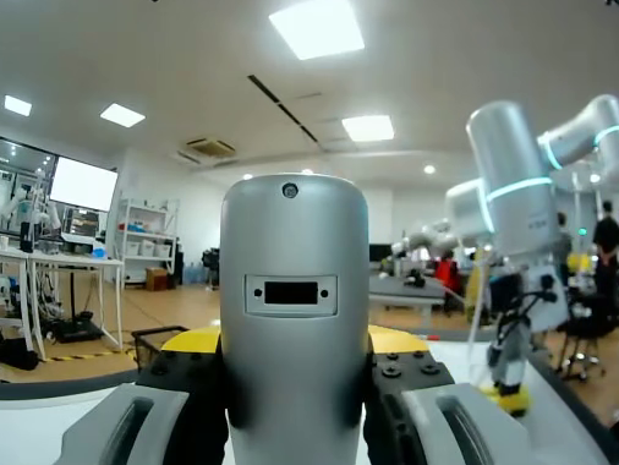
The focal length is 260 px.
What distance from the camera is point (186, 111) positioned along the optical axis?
9.439ft

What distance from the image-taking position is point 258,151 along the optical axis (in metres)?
4.26

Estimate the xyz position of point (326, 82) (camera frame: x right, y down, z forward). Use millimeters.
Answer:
(183, -1537, 2349)

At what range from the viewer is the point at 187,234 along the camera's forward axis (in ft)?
16.22

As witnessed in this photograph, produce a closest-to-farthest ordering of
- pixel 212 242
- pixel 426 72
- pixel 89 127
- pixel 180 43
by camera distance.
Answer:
1. pixel 180 43
2. pixel 426 72
3. pixel 89 127
4. pixel 212 242

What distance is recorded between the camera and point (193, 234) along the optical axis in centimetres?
506.3

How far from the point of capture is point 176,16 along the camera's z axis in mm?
1331

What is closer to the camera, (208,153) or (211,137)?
(211,137)

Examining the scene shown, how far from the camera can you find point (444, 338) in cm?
58.0

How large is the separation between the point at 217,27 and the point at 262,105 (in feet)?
4.33

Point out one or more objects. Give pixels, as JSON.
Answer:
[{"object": "grey inspection probe", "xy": [294, 283]}]

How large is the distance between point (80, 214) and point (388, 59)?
3.01m

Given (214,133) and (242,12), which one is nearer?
(242,12)

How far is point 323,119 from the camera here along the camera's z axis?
10.242ft

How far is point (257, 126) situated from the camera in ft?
11.05

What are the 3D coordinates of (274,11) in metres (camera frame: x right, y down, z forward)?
(-0.248, -1.670, 1.424)

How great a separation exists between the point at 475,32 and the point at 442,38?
0.32 metres

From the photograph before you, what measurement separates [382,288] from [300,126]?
251.7cm
